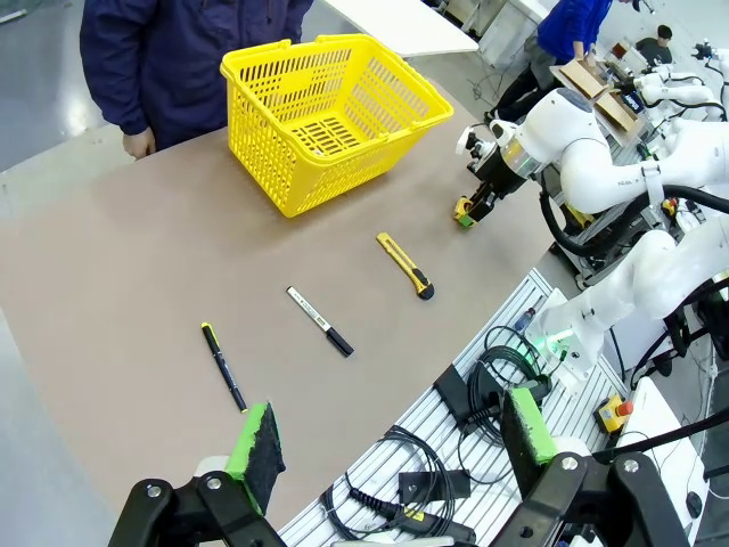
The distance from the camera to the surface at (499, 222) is 91 centimetres.
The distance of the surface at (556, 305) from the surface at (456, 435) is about 49 centimetres.
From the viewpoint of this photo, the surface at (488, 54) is 402 centimetres away.
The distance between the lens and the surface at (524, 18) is 350 centimetres.
